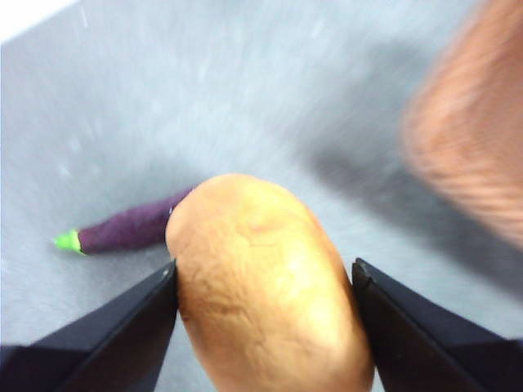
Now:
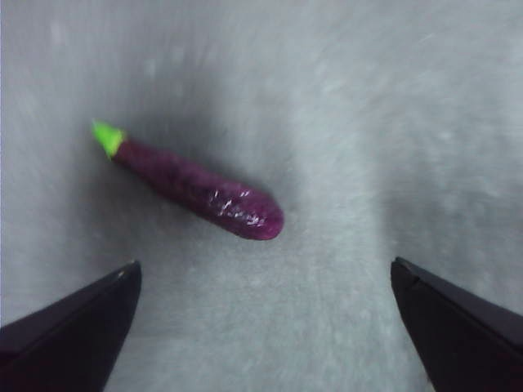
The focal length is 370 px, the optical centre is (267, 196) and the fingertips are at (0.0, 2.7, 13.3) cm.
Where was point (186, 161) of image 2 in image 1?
[135, 208]
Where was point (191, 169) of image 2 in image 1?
[139, 211]
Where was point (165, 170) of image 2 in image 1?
[123, 226]
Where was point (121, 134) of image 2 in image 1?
[75, 230]
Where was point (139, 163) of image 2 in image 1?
[101, 238]
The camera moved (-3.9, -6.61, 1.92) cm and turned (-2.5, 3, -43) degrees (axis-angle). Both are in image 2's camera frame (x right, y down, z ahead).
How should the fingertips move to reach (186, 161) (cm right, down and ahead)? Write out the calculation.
Same point in image 1: (135, 208)
Lens distortion: small
With the camera's turn undone = (135, 208) rotated by (2.5, -3, 43) degrees = (148, 91)
Parallax in y = 91 - 161 = -70 px
Pixels from centre = 91 - 196 = -105 px
Depth = (focal length * move down - pixels from centre * move ahead) / parallax = (370 * (-6.61) - (-105) * 1.92) / (-70) = (-2445.7 - (-201.6)) / (-70) = -2244.1 / (-70) = 32.1 cm
Right of the camera = (x - centre x) * depth / focal length = (186 - 267) * 32.1 / 370 = -7.0 cm
Down from the camera = (y - centre y) * depth / focal length = (161 - 196) * 32.1 / 370 = -3.0 cm
From the fingertips = (right, down, depth) - fingertips = (-7.0, -3.0, 32.1) - (0.0, 2.7, 13.3) = (-7.0, -5.7, 18.8) cm
Would the fingertips close on that exact spot? no
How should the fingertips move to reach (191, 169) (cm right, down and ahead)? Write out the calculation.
Same point in image 1: (139, 211)
Lens distortion: small
With the camera's turn undone = (139, 211) rotated by (2.5, -3, 43) degrees = (149, 96)
Parallax in y = 96 - 169 = -73 px
Pixels from centre = 96 - 196 = -100 px
Depth = (focal length * move down - pixels from centre * move ahead) / parallax = (370 * (-6.61) - (-100) * 1.92) / (-73) = (-2445.7 - (-192)) / (-73) = -2253.7 / (-73) = 30.9 cm
Right of the camera = (x - centre x) * depth / focal length = (191 - 267) * 30.9 / 370 = -6.3 cm
Down from the camera = (y - centre y) * depth / focal length = (169 - 196) * 30.9 / 370 = -2.3 cm
From the fingertips = (right, down, depth) - fingertips = (-6.3, -2.3, 30.9) - (0.0, 2.7, 13.3) = (-6.3, -5.0, 17.6) cm
Would the fingertips close on that exact spot? no
